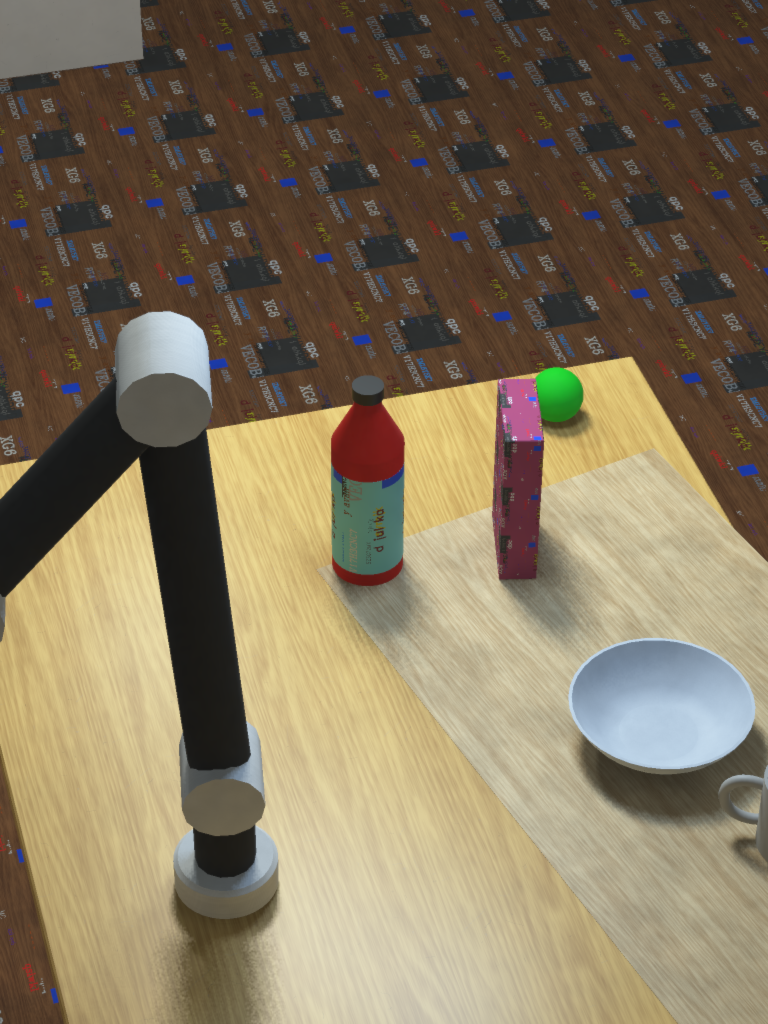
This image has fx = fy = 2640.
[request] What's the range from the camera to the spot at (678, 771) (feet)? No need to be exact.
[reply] 8 feet
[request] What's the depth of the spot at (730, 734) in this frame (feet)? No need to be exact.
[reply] 8 feet
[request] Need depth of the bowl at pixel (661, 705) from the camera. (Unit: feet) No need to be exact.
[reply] 8 feet
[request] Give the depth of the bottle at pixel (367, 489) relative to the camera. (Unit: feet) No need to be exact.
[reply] 8 feet
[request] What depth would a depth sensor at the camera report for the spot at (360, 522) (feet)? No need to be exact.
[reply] 8 feet
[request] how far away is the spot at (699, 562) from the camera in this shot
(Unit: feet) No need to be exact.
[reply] 8 feet
